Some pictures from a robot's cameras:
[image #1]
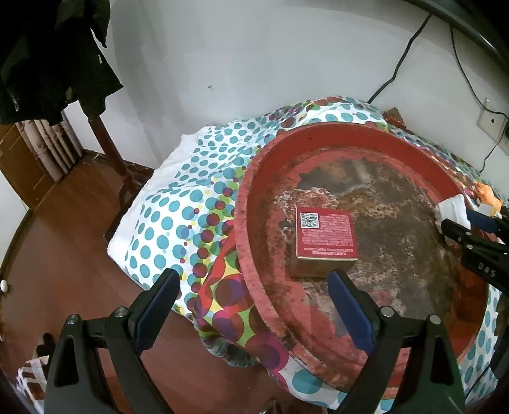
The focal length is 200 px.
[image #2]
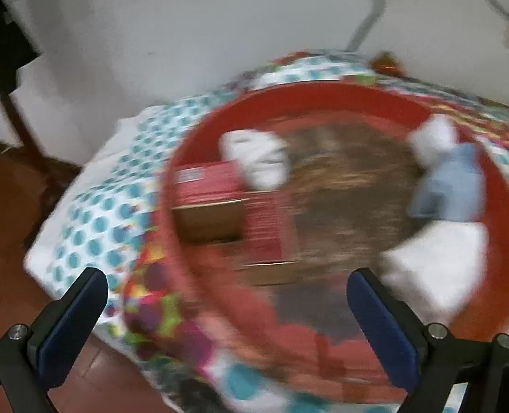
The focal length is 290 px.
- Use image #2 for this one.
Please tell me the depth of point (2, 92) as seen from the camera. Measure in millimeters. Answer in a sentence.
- Point (2, 92) is at a depth of 439 millimeters.
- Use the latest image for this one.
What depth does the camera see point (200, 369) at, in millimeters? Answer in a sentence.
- The estimated depth of point (200, 369) from the camera is 160 millimeters.
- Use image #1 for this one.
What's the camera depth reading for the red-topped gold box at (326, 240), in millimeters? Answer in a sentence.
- The depth of the red-topped gold box at (326, 240) is 127 millimeters.
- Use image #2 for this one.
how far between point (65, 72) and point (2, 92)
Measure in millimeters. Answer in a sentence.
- distance from point (65, 72) to point (2, 92) is roughly 312 millimeters
